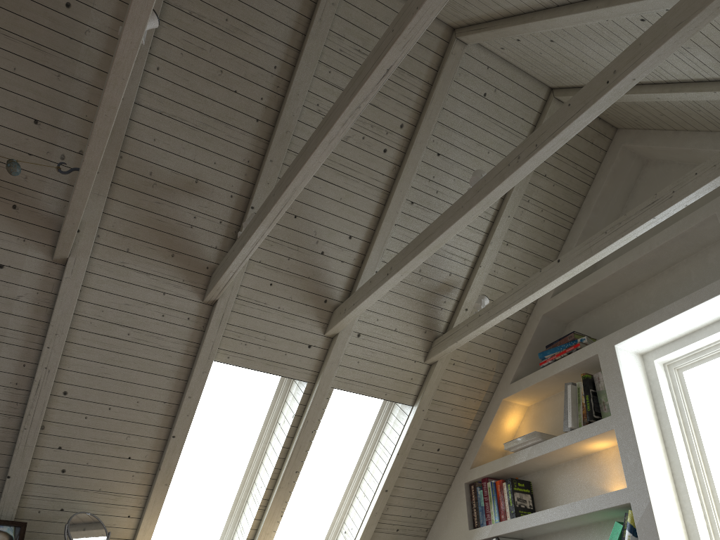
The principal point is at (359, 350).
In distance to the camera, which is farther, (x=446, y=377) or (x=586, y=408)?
(x=446, y=377)

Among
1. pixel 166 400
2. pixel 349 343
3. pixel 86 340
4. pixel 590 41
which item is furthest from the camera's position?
pixel 349 343

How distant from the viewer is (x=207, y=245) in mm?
2605

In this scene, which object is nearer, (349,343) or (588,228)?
(349,343)

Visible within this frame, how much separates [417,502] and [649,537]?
4.52 feet

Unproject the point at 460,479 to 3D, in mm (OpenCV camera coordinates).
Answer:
(585, 756, 3608)

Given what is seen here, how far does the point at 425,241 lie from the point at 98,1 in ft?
4.68

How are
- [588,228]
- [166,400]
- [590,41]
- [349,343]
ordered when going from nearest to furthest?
[590,41] < [166,400] < [349,343] < [588,228]

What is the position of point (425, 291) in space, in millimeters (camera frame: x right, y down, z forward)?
(330, -296, 3102)

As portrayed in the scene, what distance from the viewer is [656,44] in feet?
5.33

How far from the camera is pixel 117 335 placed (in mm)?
2597

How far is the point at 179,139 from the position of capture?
2.41 metres

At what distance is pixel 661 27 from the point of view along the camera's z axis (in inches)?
63.8

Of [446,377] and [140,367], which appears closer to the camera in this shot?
[140,367]

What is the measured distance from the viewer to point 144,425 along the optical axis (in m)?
2.79

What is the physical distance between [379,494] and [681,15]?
258cm

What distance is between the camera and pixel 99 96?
226 cm

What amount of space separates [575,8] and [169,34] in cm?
143

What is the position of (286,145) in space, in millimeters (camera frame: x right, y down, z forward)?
(-302, -842, 2538)

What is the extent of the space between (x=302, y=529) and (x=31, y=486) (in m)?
1.54

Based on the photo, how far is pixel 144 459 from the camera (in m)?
2.85

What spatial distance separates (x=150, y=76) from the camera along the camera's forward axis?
7.54 feet

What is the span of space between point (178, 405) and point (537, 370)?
195cm
